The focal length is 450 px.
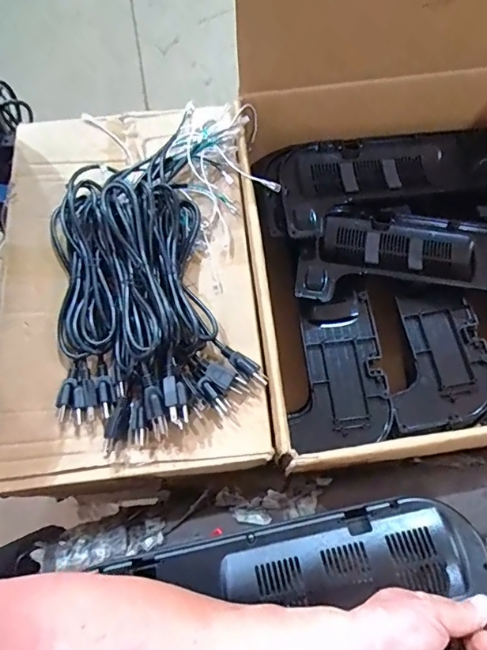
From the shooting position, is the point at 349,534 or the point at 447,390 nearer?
the point at 349,534

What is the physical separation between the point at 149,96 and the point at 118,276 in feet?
5.381

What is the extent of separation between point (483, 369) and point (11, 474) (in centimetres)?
65.8

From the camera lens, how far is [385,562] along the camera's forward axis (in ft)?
1.539

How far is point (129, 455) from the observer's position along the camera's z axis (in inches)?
20.58

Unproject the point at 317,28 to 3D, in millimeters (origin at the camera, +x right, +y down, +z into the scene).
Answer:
(99, -396, 603)

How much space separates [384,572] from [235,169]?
21.06 inches

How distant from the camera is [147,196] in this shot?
1.912ft

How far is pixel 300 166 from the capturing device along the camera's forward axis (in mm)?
725

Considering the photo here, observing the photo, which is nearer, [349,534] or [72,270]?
[349,534]

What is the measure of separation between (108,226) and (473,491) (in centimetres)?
55.1

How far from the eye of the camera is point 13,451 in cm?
52.5

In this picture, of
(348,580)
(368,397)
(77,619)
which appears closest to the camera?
(77,619)

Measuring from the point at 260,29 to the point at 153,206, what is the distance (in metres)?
0.262

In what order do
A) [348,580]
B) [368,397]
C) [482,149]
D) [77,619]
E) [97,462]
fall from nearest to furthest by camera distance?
[77,619]
[348,580]
[97,462]
[368,397]
[482,149]

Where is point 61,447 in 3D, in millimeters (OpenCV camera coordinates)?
(-215, 144, 531)

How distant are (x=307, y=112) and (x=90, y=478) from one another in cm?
61.9

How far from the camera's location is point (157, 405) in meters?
0.497

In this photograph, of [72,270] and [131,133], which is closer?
[72,270]

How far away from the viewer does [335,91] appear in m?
0.700

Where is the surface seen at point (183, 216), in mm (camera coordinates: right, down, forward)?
(-83, -150, 624)

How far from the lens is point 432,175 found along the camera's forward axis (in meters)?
0.746

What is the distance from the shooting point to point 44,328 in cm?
58.8
